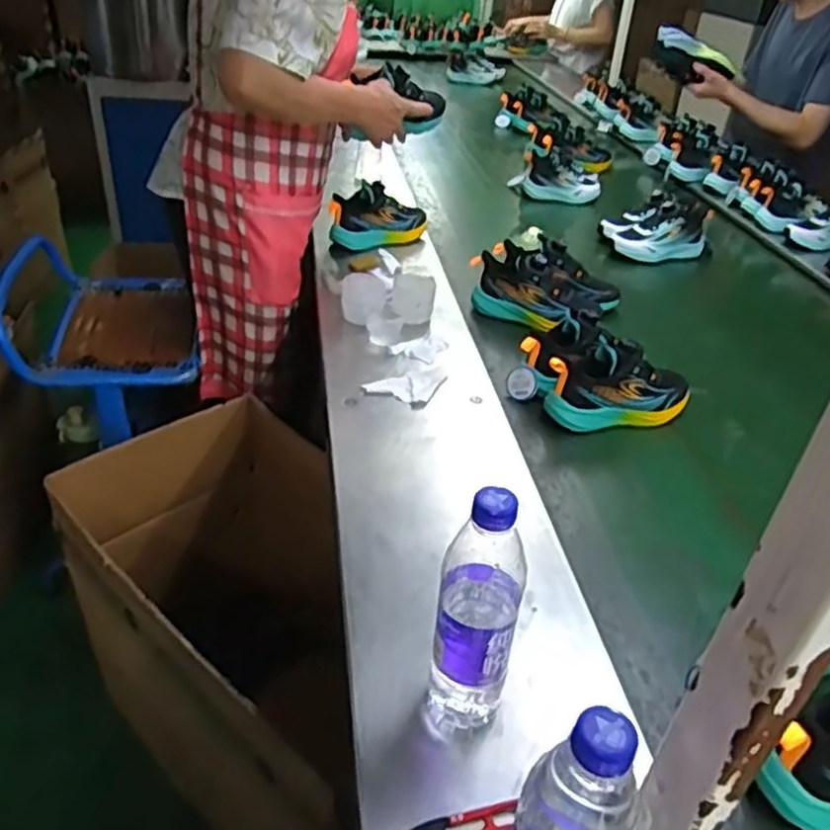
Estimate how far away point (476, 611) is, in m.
0.524
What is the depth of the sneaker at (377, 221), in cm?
140.4
